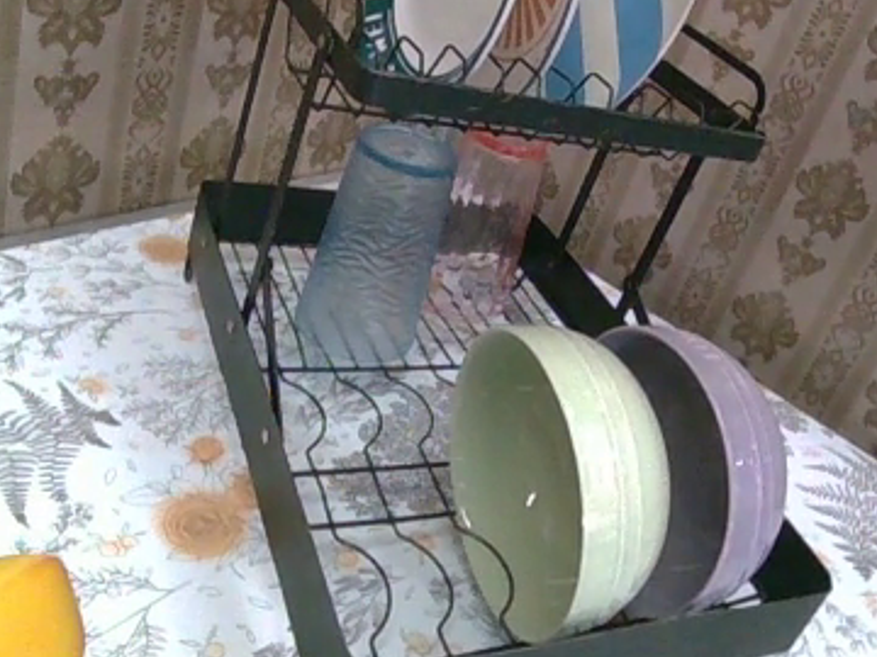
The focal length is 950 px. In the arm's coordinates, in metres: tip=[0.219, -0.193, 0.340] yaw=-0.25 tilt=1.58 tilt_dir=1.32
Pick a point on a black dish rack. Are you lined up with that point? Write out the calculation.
Black dish rack: pixel (371, 607)
Where the gripper would land if it went straight down: below the image
Offset right in the image: about 0.010 m
Offset up in the image: about 0.289 m
Image right, in the arm's axes = (cos(yaw), sin(yaw)) = (cos(-0.25), sin(-0.25)) = (0.969, -0.247)
Image up, in the arm's axes = (-sin(yaw), cos(yaw)) = (0.247, 0.969)
Move = offset right * image right + offset up * image up = 0.010 * (0.969, -0.247) + 0.289 * (0.247, 0.969) = (0.081, 0.278) m
Goal = tip + move = (0.219, -0.193) + (0.081, 0.278) = (0.300, 0.085) m
Distance to move = sqrt(0.081^2 + 0.278^2) = 0.290 m
Lined up (within 0.02 m)? 0.290 >= 0.02, so no
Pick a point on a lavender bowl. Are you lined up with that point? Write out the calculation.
Lavender bowl: pixel (712, 407)
Where the gripper would land if it went straight down: below the image
Offset right in the image: about 0.139 m
Offset up in the image: about 0.310 m
Image right, in the arm's axes = (cos(yaw), sin(yaw)) = (cos(-0.25), sin(-0.25)) = (0.969, -0.247)
Image up, in the arm's axes = (-sin(yaw), cos(yaw)) = (0.247, 0.969)
Move = offset right * image right + offset up * image up = 0.139 * (0.969, -0.247) + 0.310 * (0.247, 0.969) = (0.211, 0.266) m
Goal = tip + move = (0.219, -0.193) + (0.211, 0.266) = (0.430, 0.073) m
Distance to move = sqrt(0.211^2 + 0.266^2) = 0.340 m
Lined up (within 0.02 m)? 0.340 >= 0.02, so no
